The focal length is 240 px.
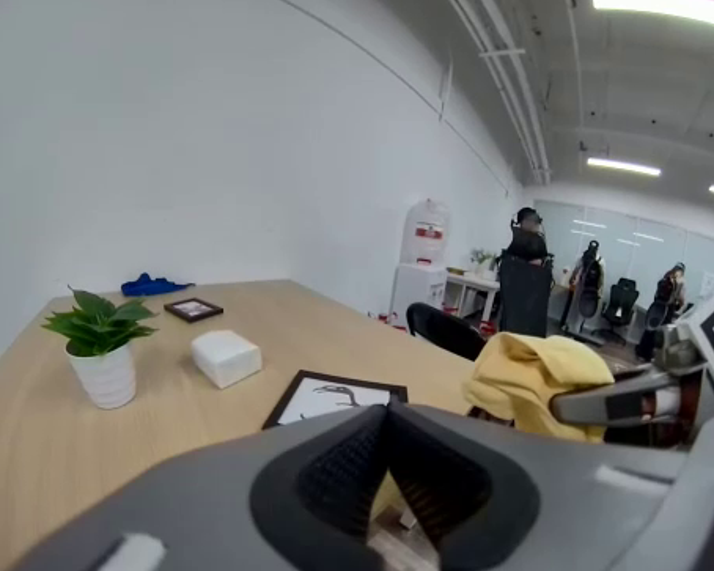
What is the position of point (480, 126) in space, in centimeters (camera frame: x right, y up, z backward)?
(135.1, 181.3, -217.2)

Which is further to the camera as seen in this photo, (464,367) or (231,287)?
(231,287)

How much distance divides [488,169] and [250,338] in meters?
3.133

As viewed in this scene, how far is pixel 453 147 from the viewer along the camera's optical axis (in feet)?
6.175

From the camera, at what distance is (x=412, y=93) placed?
1.396 m

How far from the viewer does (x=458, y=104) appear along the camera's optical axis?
1.799 m

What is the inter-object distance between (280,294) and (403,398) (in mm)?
664

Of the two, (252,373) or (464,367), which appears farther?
(464,367)

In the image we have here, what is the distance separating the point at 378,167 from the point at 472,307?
90.48 inches

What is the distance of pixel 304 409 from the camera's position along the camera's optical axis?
31.8cm

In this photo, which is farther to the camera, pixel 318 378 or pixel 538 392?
pixel 318 378

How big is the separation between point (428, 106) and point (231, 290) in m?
1.864

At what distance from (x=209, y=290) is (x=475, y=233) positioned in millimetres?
2677

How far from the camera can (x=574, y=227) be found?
3201mm

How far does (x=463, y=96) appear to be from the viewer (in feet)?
5.990

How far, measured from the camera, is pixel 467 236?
7.943 feet

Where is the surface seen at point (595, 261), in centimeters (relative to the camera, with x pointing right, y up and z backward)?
(323.8, 35.7, -232.7)

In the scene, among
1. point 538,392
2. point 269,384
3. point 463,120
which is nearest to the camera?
point 538,392

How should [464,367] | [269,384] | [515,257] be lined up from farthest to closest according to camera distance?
[515,257]
[464,367]
[269,384]

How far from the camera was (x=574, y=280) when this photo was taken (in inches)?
105.74

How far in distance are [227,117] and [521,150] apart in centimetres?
473.9

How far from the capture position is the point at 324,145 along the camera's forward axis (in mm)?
1100

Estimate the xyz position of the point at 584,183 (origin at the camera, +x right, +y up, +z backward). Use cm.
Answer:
(407.0, 192.5, -301.1)
